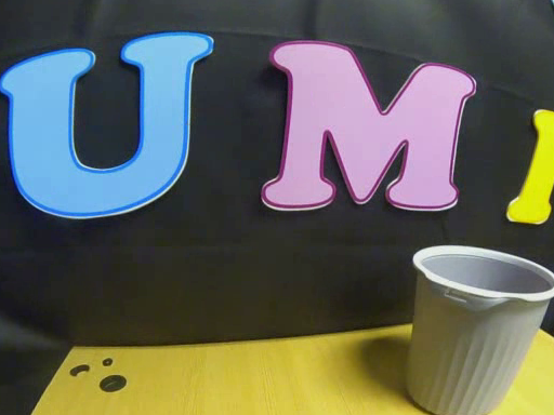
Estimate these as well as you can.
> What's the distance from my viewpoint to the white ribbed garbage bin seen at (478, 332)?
31.4 cm
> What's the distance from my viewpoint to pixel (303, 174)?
47.2 cm
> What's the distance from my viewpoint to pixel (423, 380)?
37.7 cm
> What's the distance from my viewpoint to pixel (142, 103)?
40.3 cm
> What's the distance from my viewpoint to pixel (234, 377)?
50.1 cm
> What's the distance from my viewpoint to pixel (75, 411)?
38.8 cm
